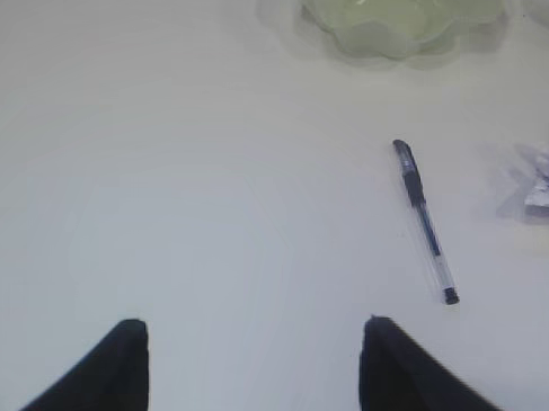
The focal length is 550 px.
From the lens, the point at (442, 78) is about 21.1 in away.
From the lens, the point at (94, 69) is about 21.5 in away.
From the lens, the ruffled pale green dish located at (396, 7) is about 23.9 in away.
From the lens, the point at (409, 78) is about 21.1 in away.
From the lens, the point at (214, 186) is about 17.7 in away.
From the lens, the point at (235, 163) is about 18.4 in away.
